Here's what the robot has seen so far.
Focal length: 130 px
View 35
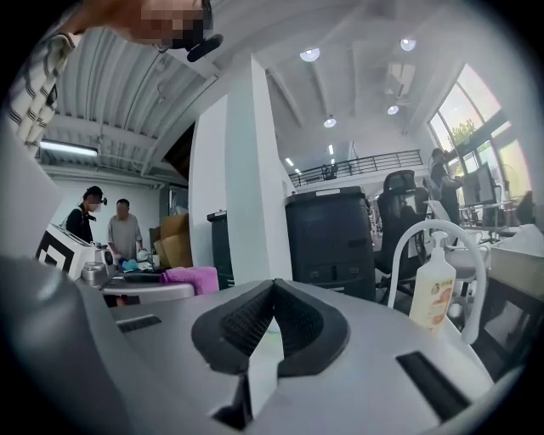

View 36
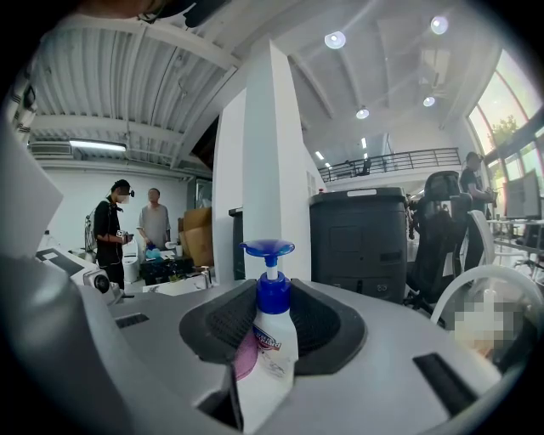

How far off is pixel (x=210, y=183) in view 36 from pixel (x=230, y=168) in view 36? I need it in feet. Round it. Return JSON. {"result_ft": 3}
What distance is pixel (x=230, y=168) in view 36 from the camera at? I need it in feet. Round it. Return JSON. {"result_ft": 4}
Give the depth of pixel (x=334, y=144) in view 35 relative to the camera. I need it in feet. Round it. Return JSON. {"result_ft": 17}
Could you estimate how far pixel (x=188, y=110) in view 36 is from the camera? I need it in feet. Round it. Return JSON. {"result_ft": 5}
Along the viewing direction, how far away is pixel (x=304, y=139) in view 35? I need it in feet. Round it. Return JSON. {"result_ft": 17}
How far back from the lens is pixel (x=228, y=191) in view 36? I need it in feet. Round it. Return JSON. {"result_ft": 4}
